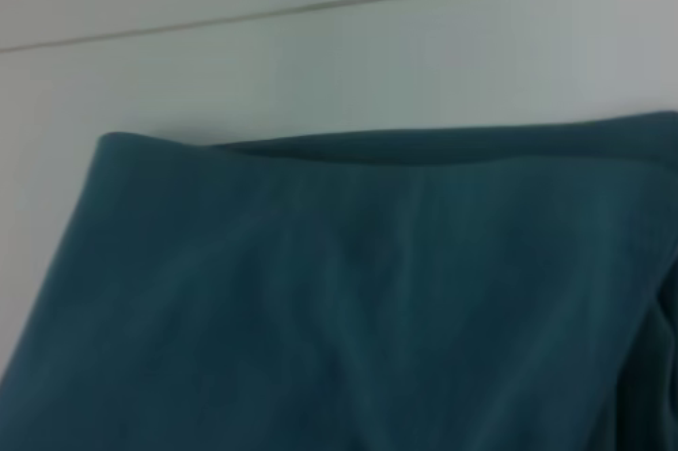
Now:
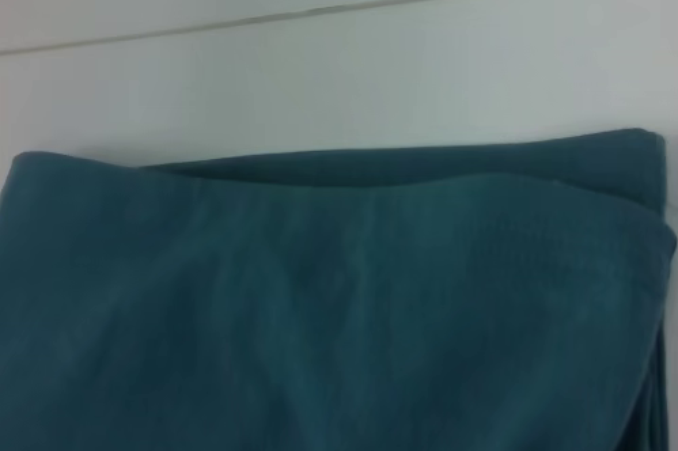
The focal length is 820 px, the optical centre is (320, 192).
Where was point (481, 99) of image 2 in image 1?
[527, 82]
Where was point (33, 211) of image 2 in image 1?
[117, 186]
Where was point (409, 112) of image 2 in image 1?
[459, 94]
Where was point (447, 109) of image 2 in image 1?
[495, 91]
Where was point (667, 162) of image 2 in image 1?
out of view
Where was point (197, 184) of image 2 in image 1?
[262, 162]
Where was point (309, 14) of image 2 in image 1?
[366, 0]
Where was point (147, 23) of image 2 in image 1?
[217, 11]
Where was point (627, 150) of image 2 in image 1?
[662, 131]
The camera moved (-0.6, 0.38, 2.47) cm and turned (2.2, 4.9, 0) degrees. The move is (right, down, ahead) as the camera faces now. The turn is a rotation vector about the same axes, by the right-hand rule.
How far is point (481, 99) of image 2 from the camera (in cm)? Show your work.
Same point in image 1: (527, 82)
Lens distortion: small
With the camera's turn undone = (527, 82) rotated by (-2.2, -4.9, 0) degrees = (453, 116)
Disparity in x = 453 - 481 = -28 px
Pixels from centre = 453 - 320 = 133 px
Depth = (focal length × move right - pixels from centre × move ahead) / disparity = (820 × (-0.6) - 133 × 2.47) / (-28) = (-492 - 328.51) / (-28) = -820.51 / (-28) = 29.3 cm
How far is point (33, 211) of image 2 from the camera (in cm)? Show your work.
Same point in image 1: (117, 186)
Lens distortion: small
With the camera's turn undone = (117, 186) rotated by (-2.2, -4.9, 0) degrees = (41, 218)
Disparity in x = 41 - 33 = 8 px, too small to triangulate
Estimated depth ≈ 31.1 cm
